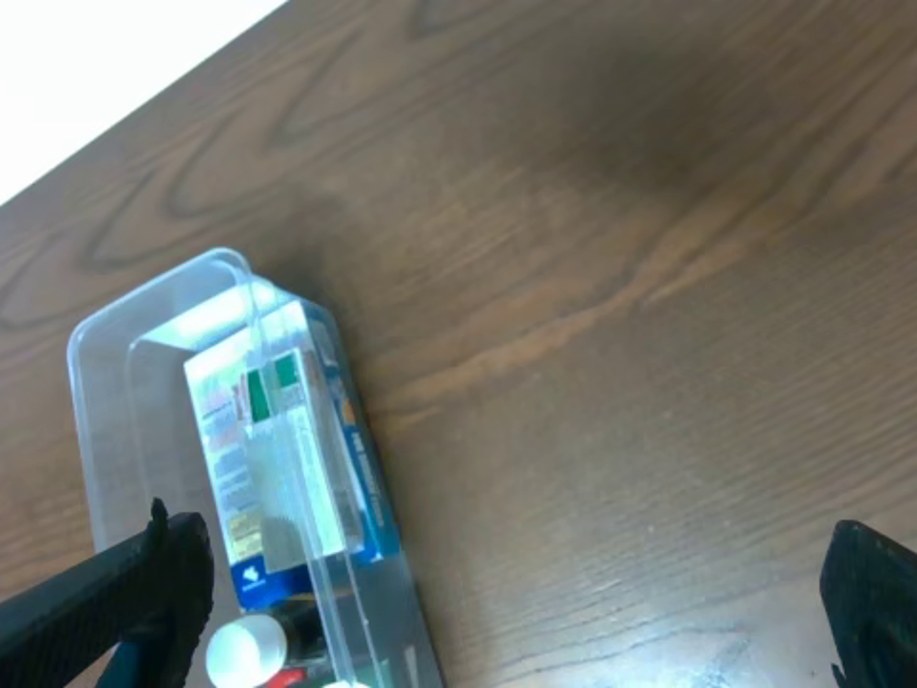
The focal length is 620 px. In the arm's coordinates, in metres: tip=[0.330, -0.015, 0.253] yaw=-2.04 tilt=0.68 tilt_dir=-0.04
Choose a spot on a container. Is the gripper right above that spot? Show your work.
Container: at (209, 299)
Where the gripper would land: (670, 487)
Error right in the picture ≈ -0.256 m
Error up in the picture ≈ 0.107 m
Picture right, in the arm's axes = (cos(yaw), sin(yaw)) = (cos(-2.04), sin(-2.04)) = (-0.452, -0.892)
Picture up, in the arm's axes = (-sin(yaw), cos(yaw)) = (0.892, -0.452)
Move = error right * picture right + error up * picture up = -0.256 * (-0.452, -0.892) + 0.107 * (0.892, -0.452) = (0.211, 0.180) m
Goal = tip + move = (0.330, -0.015) + (0.211, 0.180) = (0.541, 0.165) m
Length of the move = sqrt(0.211^2 + 0.180^2) = 0.277 m
Lined up (within 0.02 m)? 0.277 >= 0.02, so no
